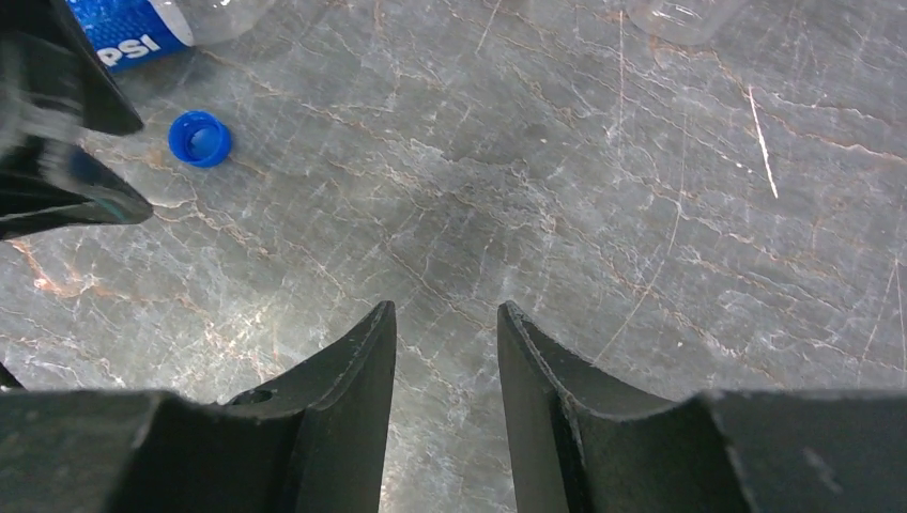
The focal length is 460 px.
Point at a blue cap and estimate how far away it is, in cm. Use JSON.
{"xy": [199, 139], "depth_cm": 26.5}
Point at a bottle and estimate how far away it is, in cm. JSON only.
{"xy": [137, 29], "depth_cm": 23.3}
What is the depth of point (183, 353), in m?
0.25
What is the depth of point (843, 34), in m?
0.28
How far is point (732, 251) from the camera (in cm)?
25.9
